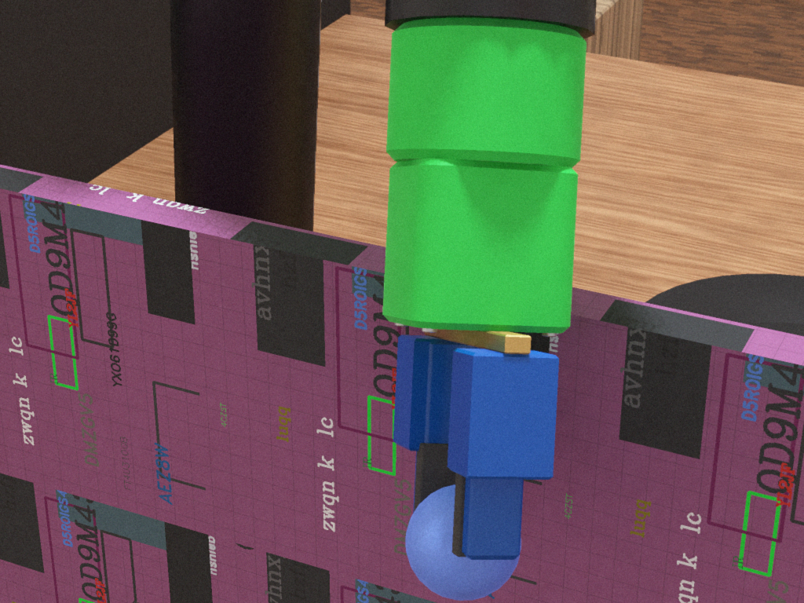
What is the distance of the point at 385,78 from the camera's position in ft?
5.682

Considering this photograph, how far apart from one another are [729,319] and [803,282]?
0.076 meters

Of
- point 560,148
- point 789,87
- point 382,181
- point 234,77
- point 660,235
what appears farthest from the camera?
point 789,87

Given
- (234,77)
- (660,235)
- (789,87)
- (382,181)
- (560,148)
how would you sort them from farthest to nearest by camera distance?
1. (789,87)
2. (382,181)
3. (660,235)
4. (234,77)
5. (560,148)

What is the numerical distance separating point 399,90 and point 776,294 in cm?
79.2

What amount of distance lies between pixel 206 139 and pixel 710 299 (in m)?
0.593

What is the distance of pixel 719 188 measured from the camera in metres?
1.495

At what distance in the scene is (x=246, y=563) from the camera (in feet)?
2.384

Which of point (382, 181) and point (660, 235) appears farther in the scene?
point (382, 181)

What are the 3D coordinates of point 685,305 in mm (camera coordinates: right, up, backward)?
(216, -3, -1274)

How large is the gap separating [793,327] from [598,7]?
6.261 ft

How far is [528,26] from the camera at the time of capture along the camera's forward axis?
21.30 inches

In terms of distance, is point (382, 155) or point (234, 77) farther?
point (382, 155)

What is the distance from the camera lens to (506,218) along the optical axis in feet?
1.797

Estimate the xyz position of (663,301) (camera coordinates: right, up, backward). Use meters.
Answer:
(0.199, 0.000, -1.272)

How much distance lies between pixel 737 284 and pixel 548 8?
2.599ft

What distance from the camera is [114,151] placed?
5.012 feet

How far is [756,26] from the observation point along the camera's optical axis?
13.822ft

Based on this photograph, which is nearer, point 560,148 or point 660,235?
point 560,148

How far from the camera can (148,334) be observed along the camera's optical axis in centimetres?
69.2

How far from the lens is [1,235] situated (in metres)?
0.704

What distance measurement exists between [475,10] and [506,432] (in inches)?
5.33

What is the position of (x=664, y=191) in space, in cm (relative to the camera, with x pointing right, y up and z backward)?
(23.4, 9.8, -148.9)
